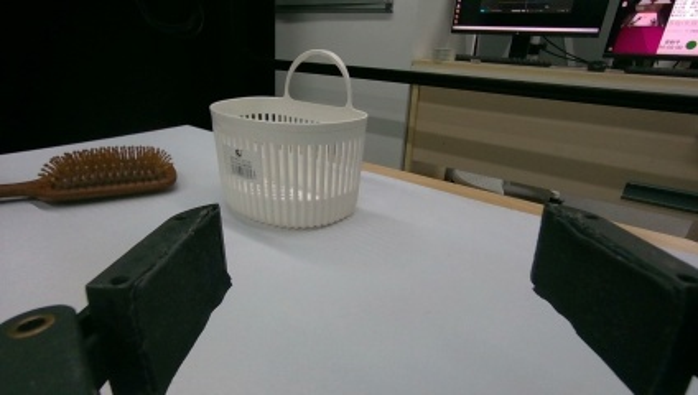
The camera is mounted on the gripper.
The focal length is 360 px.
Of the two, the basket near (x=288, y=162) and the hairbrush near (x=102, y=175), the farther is the hairbrush.
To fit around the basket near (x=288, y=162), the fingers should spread 13.8 cm.
